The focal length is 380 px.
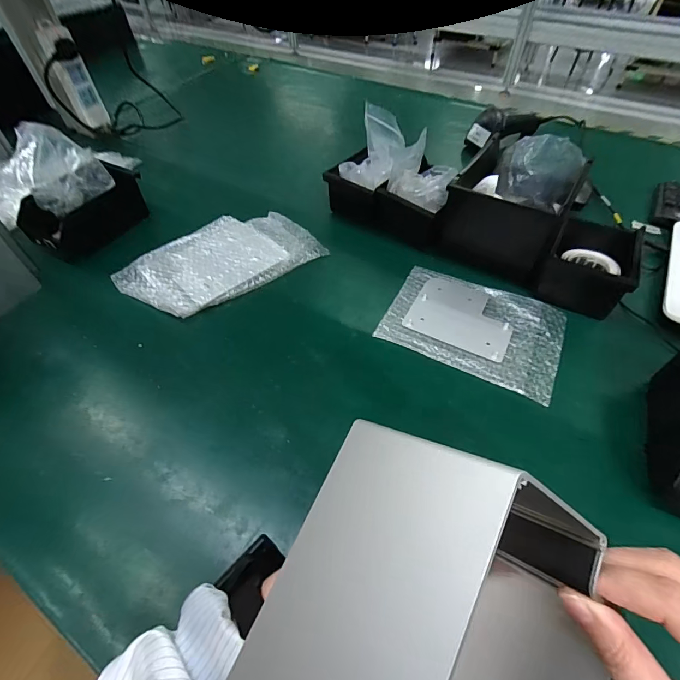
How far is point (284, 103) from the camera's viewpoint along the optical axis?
1.011 metres

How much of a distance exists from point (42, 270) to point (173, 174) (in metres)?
0.326

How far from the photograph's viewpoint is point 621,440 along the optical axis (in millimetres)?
394

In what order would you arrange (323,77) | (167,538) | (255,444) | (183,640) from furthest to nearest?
(323,77)
(255,444)
(167,538)
(183,640)

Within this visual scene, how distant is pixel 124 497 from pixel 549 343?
51.9 centimetres

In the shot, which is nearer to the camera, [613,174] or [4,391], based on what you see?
[4,391]

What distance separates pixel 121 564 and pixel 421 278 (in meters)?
0.489

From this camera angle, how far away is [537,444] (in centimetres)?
40.1

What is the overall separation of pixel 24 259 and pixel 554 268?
2.540 feet

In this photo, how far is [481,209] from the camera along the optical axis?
57.5 cm

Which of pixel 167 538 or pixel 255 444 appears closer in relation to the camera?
pixel 167 538

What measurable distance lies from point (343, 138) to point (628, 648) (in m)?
0.999

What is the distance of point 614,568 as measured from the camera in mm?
175

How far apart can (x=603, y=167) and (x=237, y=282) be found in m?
0.737

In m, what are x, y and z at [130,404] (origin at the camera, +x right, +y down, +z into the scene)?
(-0.247, 0.076, 0.447)

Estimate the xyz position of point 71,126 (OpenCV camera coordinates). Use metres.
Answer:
(-0.632, -0.501, 0.892)

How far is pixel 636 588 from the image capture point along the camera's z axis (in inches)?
6.55

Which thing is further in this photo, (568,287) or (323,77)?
(323,77)

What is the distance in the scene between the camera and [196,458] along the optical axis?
1.336ft

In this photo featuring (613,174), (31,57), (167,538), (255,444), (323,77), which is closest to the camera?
(167,538)

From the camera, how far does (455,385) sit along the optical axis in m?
0.450

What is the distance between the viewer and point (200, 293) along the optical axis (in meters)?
0.544

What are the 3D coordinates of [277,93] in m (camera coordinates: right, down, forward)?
(-0.172, -0.679, 1.043)
